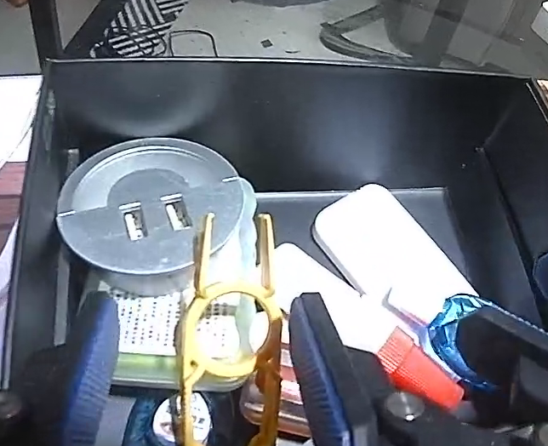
Input: What's the distance to the spot at pixel (x=293, y=229) from the camera position?
Output: 8.0 inches.
Input: How far from the spot at pixel (x=463, y=122) is the spot at pixel (x=434, y=300)?
Output: 2.8 inches.
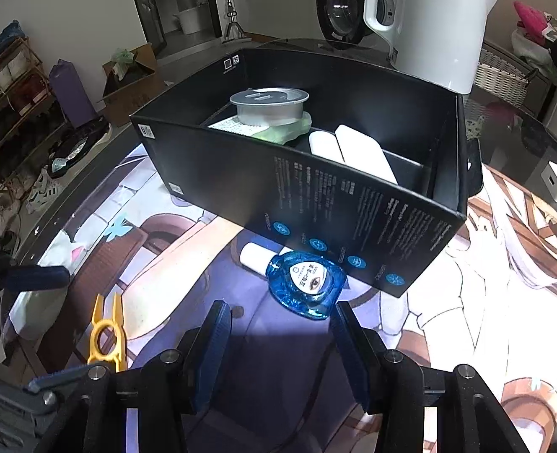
Input: What's the distance to the spot at pixel (x=374, y=213) from the camera position?
Output: 3.6 inches.
Input: How far from the spot at pixel (x=225, y=222) is the spot at pixel (x=229, y=127)?
Output: 2.7 inches.
